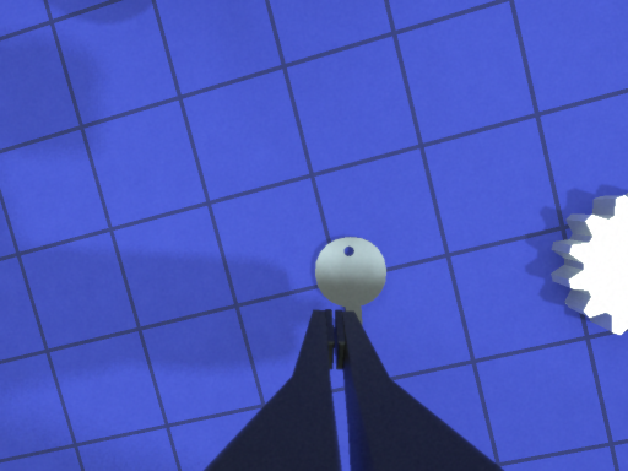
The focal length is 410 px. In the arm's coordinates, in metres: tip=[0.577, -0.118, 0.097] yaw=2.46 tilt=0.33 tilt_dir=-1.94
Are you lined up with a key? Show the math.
Key: pixel (351, 272)
Where the gripper would land: (335, 300)
Error right in the image ≈ 0.006 m
Error up in the image ≈ 0.011 m
Image right, in the arm's axes = (cos(yaw), sin(yaw)) = (cos(2.46), sin(2.46)) = (-0.777, 0.630)
Image up, in the arm's axes = (-sin(yaw), cos(yaw)) = (-0.630, -0.777)
Move = error right · image right + error up · image up = 0.006 · (-0.777, 0.630) + 0.011 · (-0.630, -0.777) = (-0.012, -0.005) m
Goal = tip + move = (0.577, -0.118) + (-0.012, -0.005) = (0.565, -0.123) m
Length of the move = √((-0.012)² + (-0.005)²) = 0.013 m
Lined up (within 0.02 m)? 0.013 < 0.02, so yes
